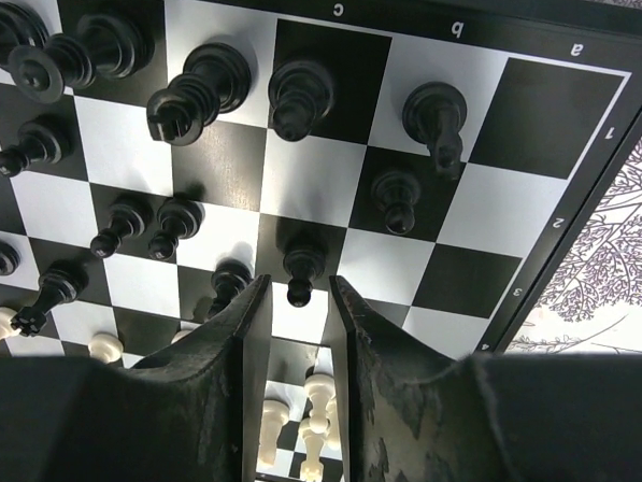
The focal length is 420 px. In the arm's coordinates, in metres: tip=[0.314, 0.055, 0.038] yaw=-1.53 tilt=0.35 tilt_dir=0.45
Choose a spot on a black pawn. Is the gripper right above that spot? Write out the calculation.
Black pawn: pixel (300, 264)
Spot straight below the gripper: (297, 288)
Error right in the image ~ 0.000 m
Error up in the image ~ 0.005 m
Image right, in the arm's axes = (cos(yaw), sin(yaw)) = (cos(-1.53), sin(-1.53)) = (0.041, -0.999)
Image up, in the arm's axes = (-sin(yaw), cos(yaw)) = (0.999, 0.041)
Move = error right * image right + error up * image up = 0.000 * (0.041, -0.999) + 0.005 * (0.999, 0.041) = (0.005, 0.000) m
New position = tip + move = (0.314, 0.055) + (0.005, 0.000) = (0.319, 0.055) m
Length of the move = sqrt(0.005**2 + 0.000**2) = 0.005 m
Lined up (within 0.02 m)? 0.005 < 0.02, so yes
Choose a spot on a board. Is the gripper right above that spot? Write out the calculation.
Board: pixel (491, 202)
Spot straight below the gripper: (297, 288)
Error right in the image ~ 0.063 m
Error up in the image ~ 0.030 m
Image right, in the arm's axes = (cos(yaw), sin(yaw)) = (cos(-1.53), sin(-1.53)) = (0.041, -0.999)
Image up, in the arm's axes = (-sin(yaw), cos(yaw)) = (0.999, 0.041)
Move = error right * image right + error up * image up = 0.063 * (0.041, -0.999) + 0.030 * (0.999, 0.041) = (0.033, -0.062) m
New position = tip + move = (0.314, 0.055) + (0.033, -0.062) = (0.347, -0.007) m
Length of the move = sqrt(0.033**2 + (-0.062)**2) = 0.070 m
Lined up (within 0.02 m)? 0.070 >= 0.02, so no
